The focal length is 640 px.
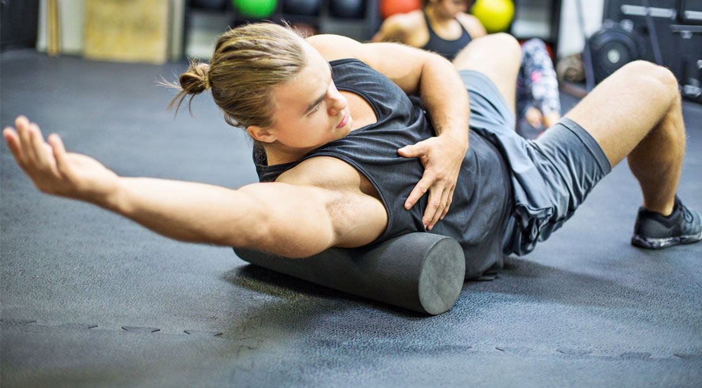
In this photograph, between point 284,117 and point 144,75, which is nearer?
point 284,117

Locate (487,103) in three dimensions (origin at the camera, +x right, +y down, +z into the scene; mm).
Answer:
(390, -259, 1826)

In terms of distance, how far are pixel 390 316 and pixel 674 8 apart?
16.5 ft

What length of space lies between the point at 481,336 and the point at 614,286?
0.51 metres

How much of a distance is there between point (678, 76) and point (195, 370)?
5.12 metres

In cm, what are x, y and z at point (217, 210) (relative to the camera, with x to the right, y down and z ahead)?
(-20, 3, 97)

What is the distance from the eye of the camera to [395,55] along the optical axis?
1.63 meters

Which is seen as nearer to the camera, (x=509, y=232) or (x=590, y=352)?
(x=590, y=352)

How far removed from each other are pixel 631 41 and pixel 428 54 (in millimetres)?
4269

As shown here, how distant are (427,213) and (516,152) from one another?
15.4 inches

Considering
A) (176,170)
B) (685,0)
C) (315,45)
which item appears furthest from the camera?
(685,0)

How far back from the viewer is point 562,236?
208 cm

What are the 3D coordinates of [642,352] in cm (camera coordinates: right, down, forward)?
(58, 31, 126)

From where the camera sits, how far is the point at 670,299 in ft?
5.07

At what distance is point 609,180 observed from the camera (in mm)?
2840

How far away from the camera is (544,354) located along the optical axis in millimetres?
1246

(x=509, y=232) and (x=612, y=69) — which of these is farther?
(x=612, y=69)

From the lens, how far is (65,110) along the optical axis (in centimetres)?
380

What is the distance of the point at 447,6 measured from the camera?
3611mm

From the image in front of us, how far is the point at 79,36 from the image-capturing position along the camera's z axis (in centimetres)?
721

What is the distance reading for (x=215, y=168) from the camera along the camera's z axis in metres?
2.78

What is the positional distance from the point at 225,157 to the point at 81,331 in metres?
1.86

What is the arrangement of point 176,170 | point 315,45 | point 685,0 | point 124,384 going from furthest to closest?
point 685,0 → point 176,170 → point 315,45 → point 124,384
